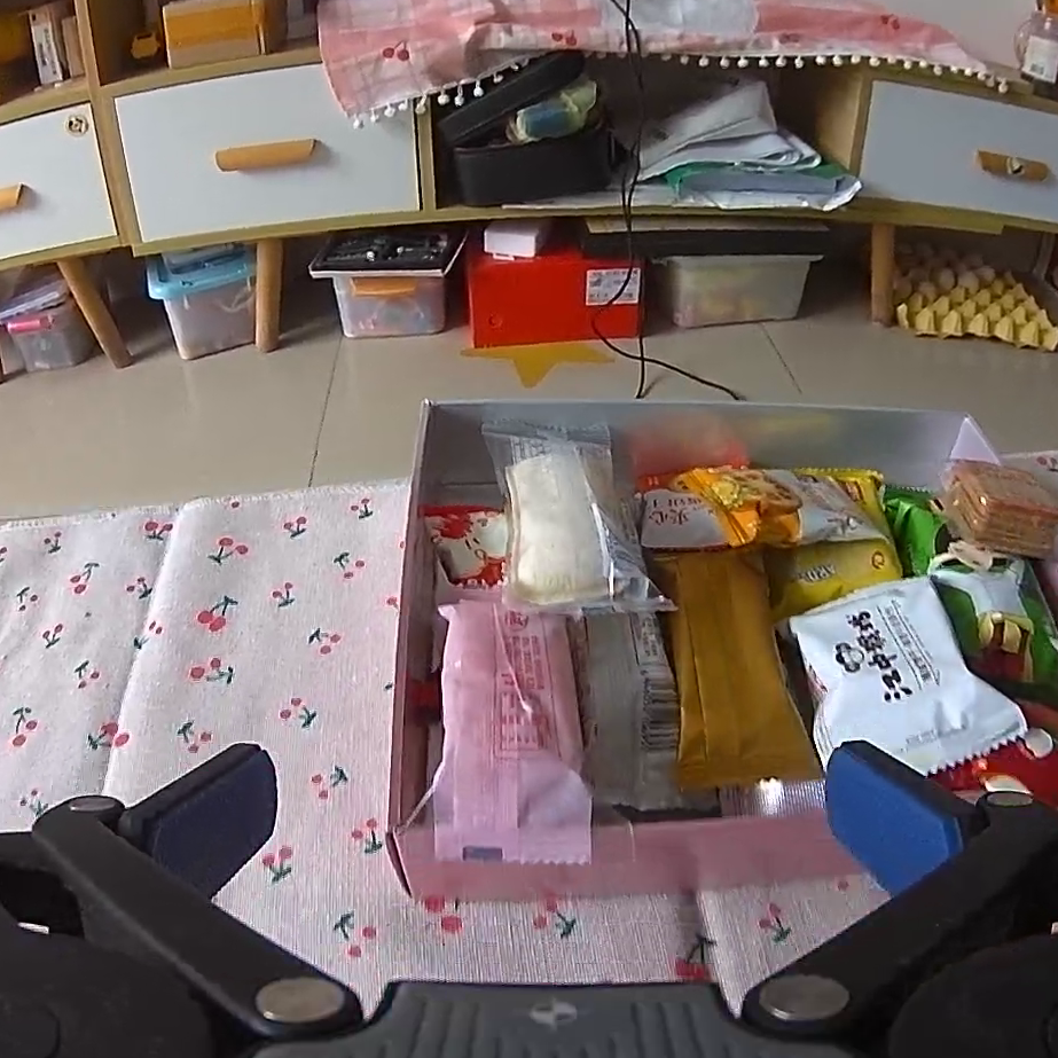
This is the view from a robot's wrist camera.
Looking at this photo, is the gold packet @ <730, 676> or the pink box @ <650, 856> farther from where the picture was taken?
The gold packet
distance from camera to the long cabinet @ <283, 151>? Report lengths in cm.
87.7 centimeters
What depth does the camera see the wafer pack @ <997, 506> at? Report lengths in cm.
28.0 centimeters
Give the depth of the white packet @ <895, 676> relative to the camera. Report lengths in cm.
24.2 centimeters
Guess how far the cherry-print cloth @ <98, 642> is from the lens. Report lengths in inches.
12.2 inches
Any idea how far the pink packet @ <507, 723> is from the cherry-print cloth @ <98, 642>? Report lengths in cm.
19.4 centimeters
